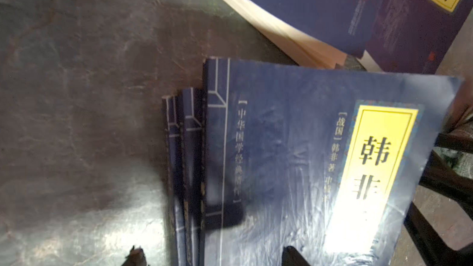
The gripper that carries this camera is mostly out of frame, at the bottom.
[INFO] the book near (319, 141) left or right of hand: right
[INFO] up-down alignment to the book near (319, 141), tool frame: up 1.5 inches
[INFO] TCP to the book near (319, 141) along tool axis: 1.6 inches
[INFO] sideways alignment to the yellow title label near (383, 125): right 3.8 inches
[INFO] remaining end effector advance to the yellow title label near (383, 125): 1.8 inches
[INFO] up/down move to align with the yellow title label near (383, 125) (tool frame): up 1.7 inches
